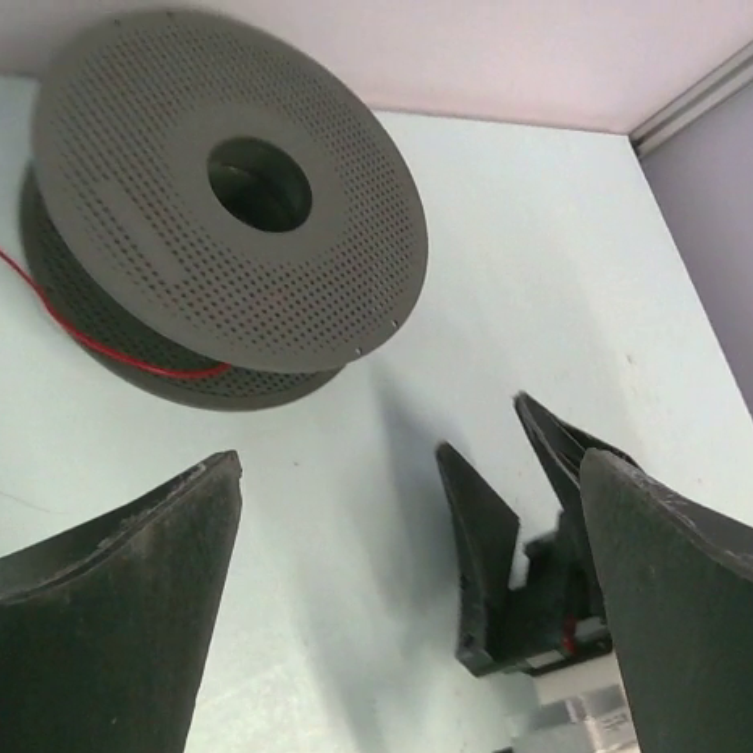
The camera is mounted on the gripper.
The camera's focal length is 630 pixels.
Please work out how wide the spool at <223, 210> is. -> 19.9 cm.
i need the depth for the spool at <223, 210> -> 29.6 cm.
